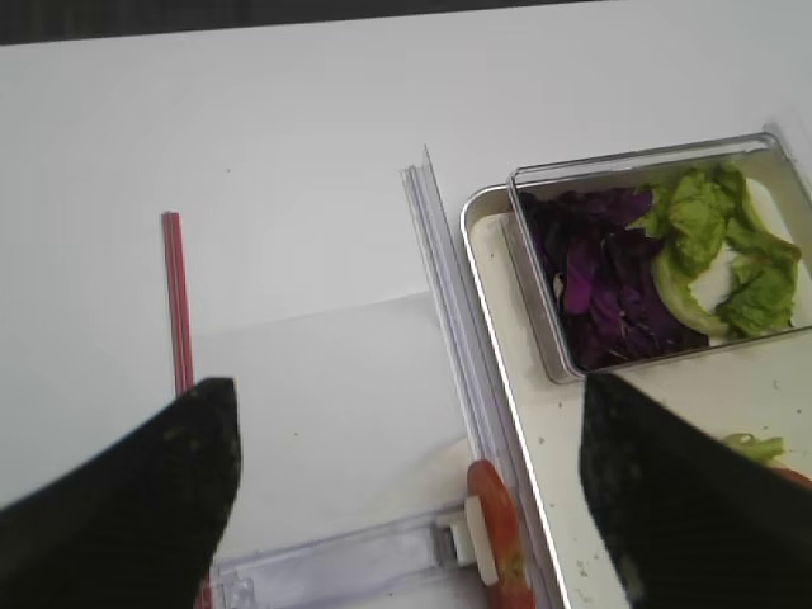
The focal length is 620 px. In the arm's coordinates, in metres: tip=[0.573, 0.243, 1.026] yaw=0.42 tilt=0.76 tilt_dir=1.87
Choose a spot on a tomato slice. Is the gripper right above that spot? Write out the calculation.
Tomato slice: at (486, 485)
Where the gripper would land: (352, 489)
Gap right in the picture ≈ 0.064 m
Gap up in the picture ≈ -0.001 m
Picture right, in the arm's axes = (cos(yaw), sin(yaw)) = (cos(0.42), sin(0.42)) = (0.913, 0.408)
Picture up, in the arm's axes = (-sin(yaw), cos(yaw)) = (-0.408, 0.913)
Move = gap right * picture right + gap up * picture up = 0.064 * (0.913, 0.408) + (-0.001) * (-0.408, 0.913) = (0.059, 0.025) m
New position = tip + move = (0.573, 0.243) + (0.059, 0.025) = (0.632, 0.268) m
Distance to move = sqrt(0.059^2 + 0.025^2) = 0.064 m
Lined up (within 0.02 m)? 0.064 >= 0.02, so no
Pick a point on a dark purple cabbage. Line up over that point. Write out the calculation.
Dark purple cabbage: at (615, 320)
Where the gripper would land: (352, 489)
Gap right in the picture ≈ 0.157 m
Gap up in the picture ≈ 0.096 m
Picture right, in the arm's axes = (cos(yaw), sin(yaw)) = (cos(0.42), sin(0.42)) = (0.913, 0.408)
Picture up, in the arm's axes = (-sin(yaw), cos(yaw)) = (-0.408, 0.913)
Move = gap right * picture right + gap up * picture up = 0.157 * (0.913, 0.408) + 0.096 * (-0.408, 0.913) = (0.104, 0.152) m
New position = tip + move = (0.573, 0.243) + (0.104, 0.152) = (0.677, 0.395) m
Distance to move = sqrt(0.104^2 + 0.152^2) = 0.184 m
Already lined up (within 0.02 m)? 0.184 >= 0.02, so no
